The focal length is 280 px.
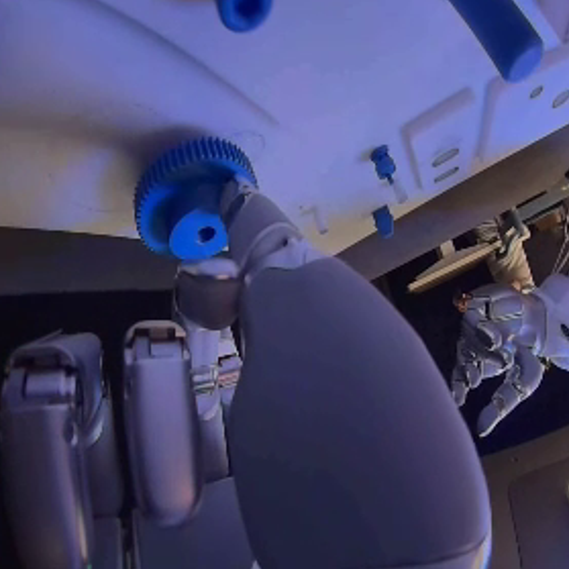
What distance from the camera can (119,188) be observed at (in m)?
0.118

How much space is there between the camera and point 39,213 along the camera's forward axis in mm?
101

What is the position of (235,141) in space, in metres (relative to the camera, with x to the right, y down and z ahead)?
(-0.023, -0.056, 0.125)

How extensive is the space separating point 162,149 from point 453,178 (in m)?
0.261

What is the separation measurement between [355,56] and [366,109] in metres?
0.042

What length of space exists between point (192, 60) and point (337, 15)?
0.163 ft

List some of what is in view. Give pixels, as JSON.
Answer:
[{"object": "knob", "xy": [190, 196]}]

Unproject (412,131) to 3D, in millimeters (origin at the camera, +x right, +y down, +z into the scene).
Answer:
(83, -80, 157)

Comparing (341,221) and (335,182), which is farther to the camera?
(341,221)

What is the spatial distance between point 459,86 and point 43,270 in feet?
0.934

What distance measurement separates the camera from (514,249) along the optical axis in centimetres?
122.0

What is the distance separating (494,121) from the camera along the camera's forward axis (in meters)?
0.162

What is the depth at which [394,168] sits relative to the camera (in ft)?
0.566

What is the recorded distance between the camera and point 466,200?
13.64 inches

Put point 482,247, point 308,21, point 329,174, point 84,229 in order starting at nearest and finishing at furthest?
point 308,21 < point 84,229 < point 329,174 < point 482,247

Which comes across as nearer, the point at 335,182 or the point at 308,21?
the point at 308,21

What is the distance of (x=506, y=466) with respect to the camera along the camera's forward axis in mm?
1685

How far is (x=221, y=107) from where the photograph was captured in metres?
0.105
